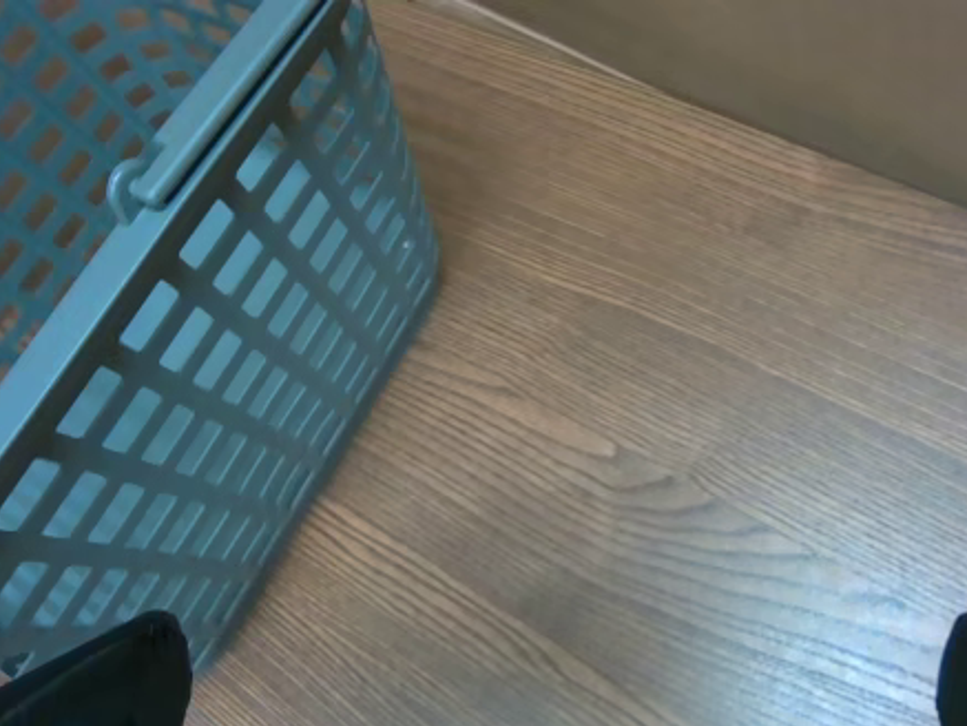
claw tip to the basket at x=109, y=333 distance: 20.3 cm.
